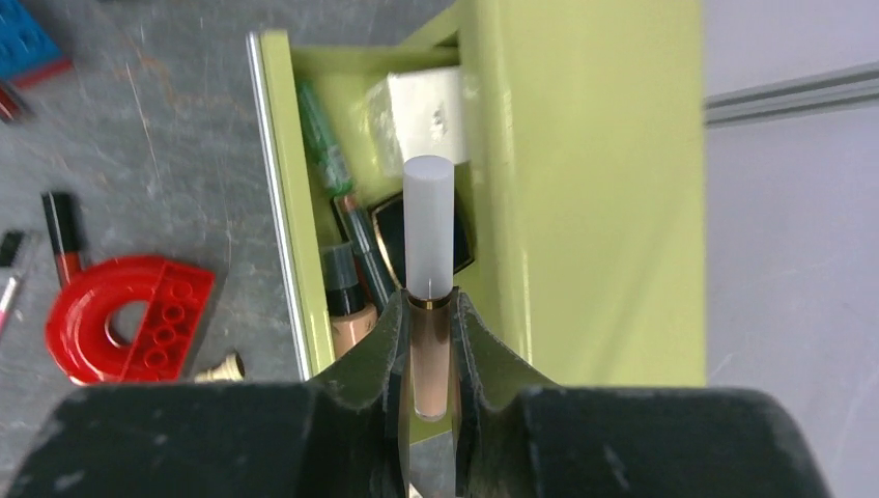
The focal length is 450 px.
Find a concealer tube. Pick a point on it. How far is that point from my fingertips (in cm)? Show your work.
Where the fingertips would meet: at (432, 301), depth ≈ 15.0 cm
Concealer tube: at (428, 170), depth ≈ 11.2 cm
Forward = object depth − fingertip depth = 11.2 − 15.0 = -3.8 cm
Right of the fingertips ≈ -0.1 cm
Down from the fingertips ≈ -3.7 cm
Distance = √(forward² + right² + down²) = √((-3.8)² + (-0.1)² + (-3.7)²) = 5.3 cm
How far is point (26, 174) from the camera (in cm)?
27.2
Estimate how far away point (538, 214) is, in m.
0.240
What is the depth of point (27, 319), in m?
0.278
